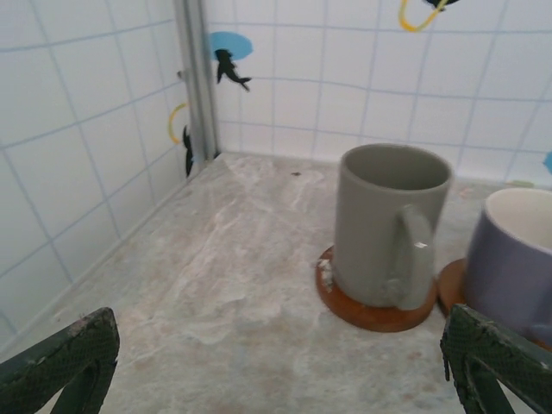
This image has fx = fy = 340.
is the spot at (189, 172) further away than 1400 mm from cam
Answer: no
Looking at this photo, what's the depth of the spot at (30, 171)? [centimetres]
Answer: approximately 31.8 cm
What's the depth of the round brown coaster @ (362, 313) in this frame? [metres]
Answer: approximately 0.279 m
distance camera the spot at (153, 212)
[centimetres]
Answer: approximately 50.9 cm
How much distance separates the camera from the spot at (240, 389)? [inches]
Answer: approximately 9.4 in
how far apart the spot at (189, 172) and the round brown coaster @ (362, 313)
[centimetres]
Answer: approximately 42.0 cm
